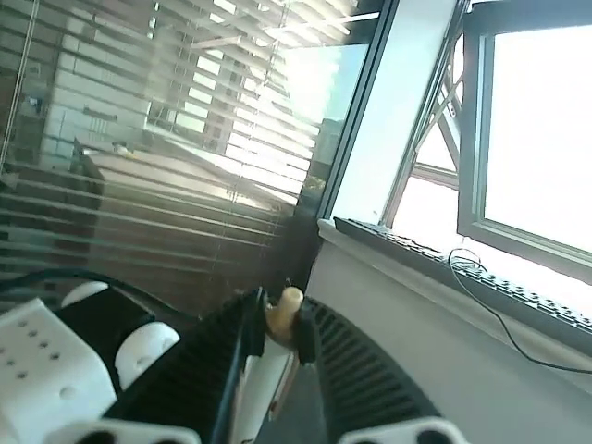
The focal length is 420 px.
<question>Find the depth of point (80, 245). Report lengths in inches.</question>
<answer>24.4 inches</answer>
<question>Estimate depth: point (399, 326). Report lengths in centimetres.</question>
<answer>62.7 centimetres</answer>
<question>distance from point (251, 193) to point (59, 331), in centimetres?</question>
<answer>60.3 centimetres</answer>
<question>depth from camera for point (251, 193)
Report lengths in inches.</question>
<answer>29.5 inches</answer>
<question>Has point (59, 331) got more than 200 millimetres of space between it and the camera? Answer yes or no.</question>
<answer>no</answer>
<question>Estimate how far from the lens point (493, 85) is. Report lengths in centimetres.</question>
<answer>88.4 centimetres</answer>
